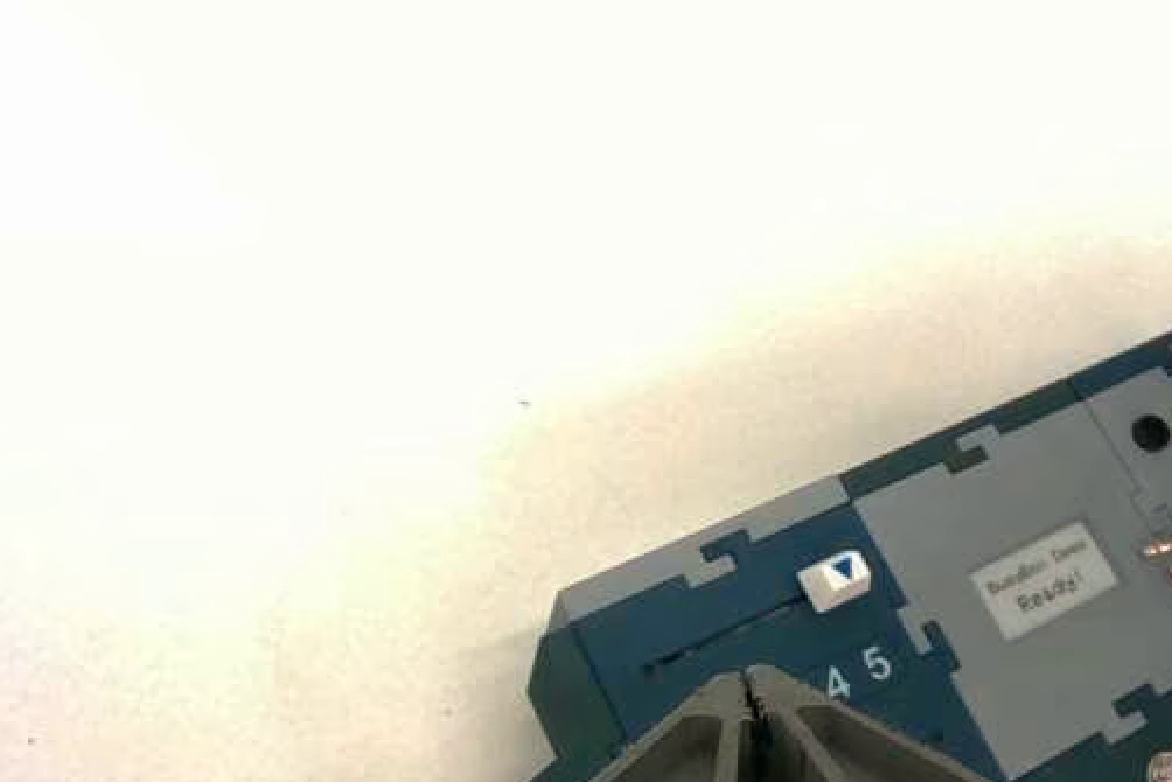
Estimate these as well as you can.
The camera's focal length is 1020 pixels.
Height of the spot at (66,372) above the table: 0.00 meters
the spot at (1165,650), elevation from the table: 0.09 meters
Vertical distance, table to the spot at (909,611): 0.09 meters
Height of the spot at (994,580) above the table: 0.08 meters
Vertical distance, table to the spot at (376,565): 0.00 meters
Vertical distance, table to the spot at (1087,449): 0.09 meters
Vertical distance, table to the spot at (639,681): 0.09 meters
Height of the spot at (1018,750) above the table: 0.09 meters
